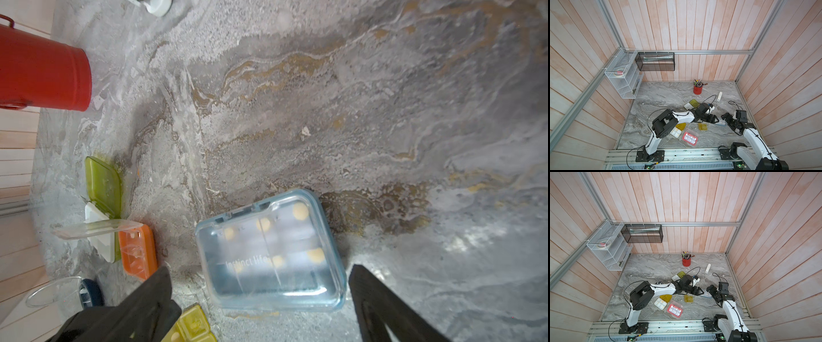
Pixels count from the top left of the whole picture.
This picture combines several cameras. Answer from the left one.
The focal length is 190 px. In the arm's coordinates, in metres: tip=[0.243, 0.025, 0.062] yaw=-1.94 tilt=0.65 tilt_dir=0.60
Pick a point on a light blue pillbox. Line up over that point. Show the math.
Light blue pillbox: pixel (269, 254)
Where the gripper would land: (299, 239)
Offset right in the picture ≈ -0.023 m
Offset up in the picture ≈ -0.016 m
Picture right, in the arm's axes = (cos(yaw), sin(yaw)) = (cos(-1.94), sin(-1.94)) = (-0.361, -0.933)
Picture up, in the arm's axes = (-sin(yaw), cos(yaw)) = (0.933, -0.361)
Move = offset right × picture right + offset up × picture up = -0.023 × (-0.361, -0.933) + (-0.016) × (0.933, -0.361) = (-0.007, 0.027) m
Goal = tip + move = (0.243, 0.025) + (-0.007, 0.027) = (0.236, 0.052) m
Length of the move = √((-0.007)² + 0.027²) = 0.028 m
Lined up already (within 0.02 m)? 0.028 ≥ 0.02, so no
